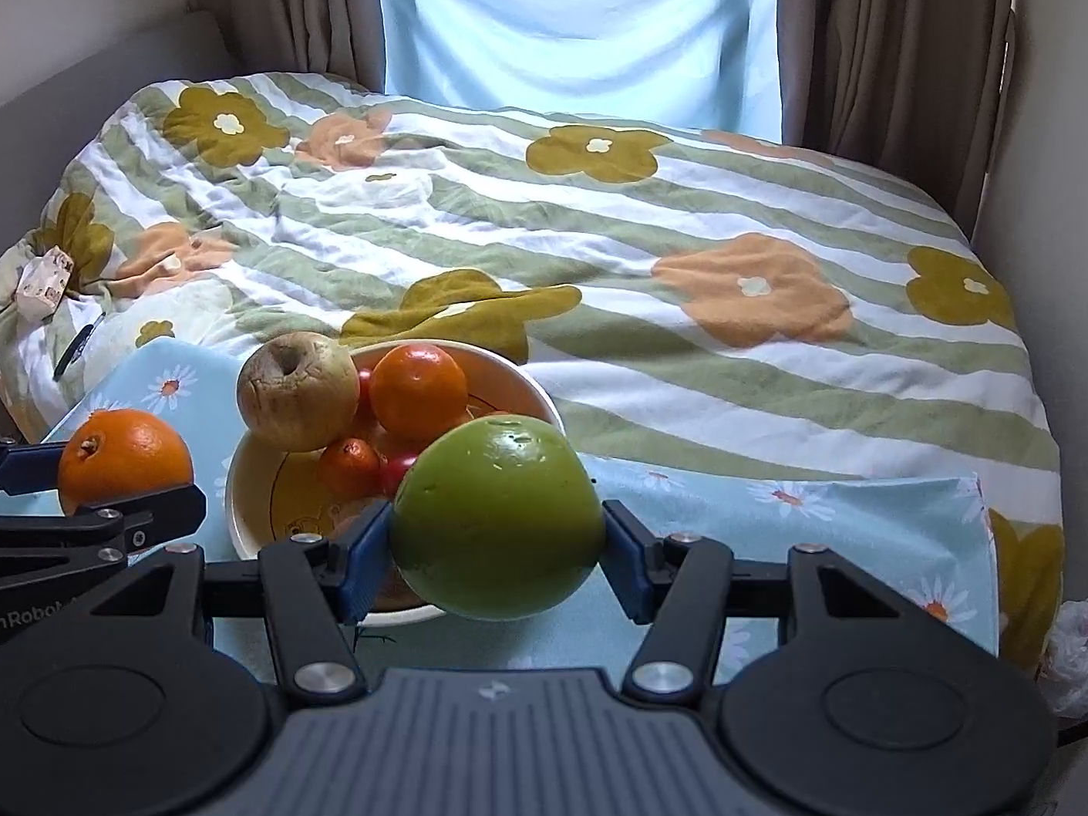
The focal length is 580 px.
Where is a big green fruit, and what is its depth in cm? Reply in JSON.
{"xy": [498, 518], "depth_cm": 11.5}
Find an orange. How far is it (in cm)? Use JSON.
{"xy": [121, 452], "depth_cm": 16.5}
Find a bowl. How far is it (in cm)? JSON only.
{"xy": [275, 493], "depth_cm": 33.7}
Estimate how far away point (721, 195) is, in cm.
89.9
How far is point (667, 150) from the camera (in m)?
1.00
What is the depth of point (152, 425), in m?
0.18
